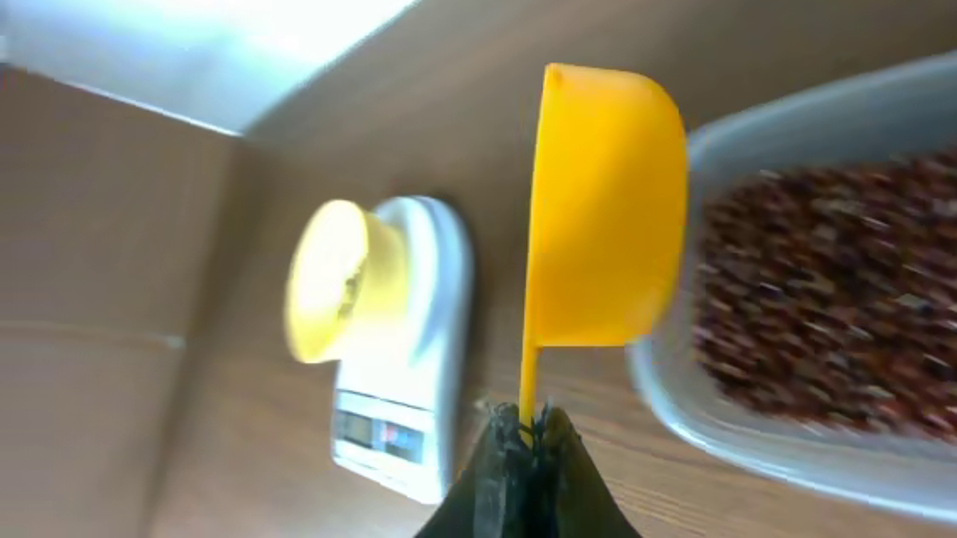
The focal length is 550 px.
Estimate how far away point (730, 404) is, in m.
0.202
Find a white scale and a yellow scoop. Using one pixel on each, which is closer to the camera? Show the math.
White scale: at (397, 382), depth ≈ 41.2 cm
Yellow scoop: at (608, 180), depth ≈ 10.1 cm
Depths: 10.1 < 41.2
Answer: yellow scoop
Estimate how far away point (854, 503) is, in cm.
20.7
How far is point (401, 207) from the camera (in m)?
0.443
